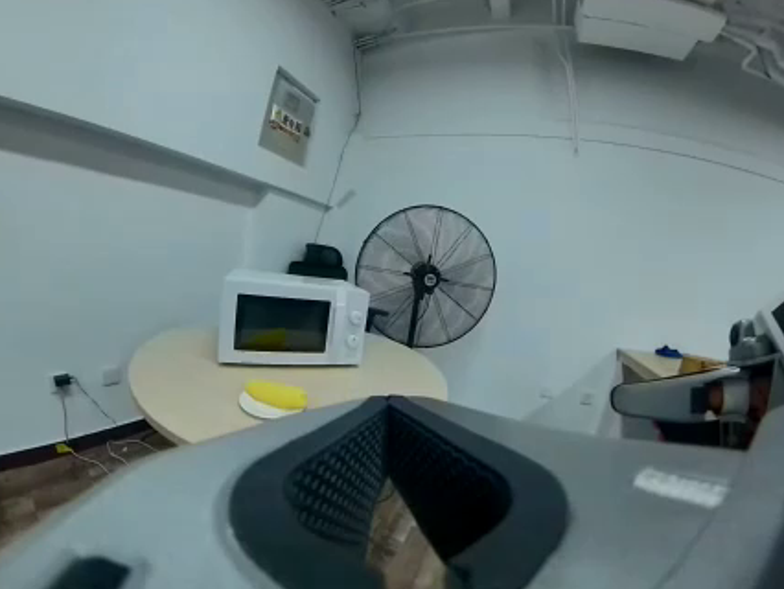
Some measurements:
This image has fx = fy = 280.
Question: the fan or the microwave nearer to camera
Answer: microwave

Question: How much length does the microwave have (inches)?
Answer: 16.7

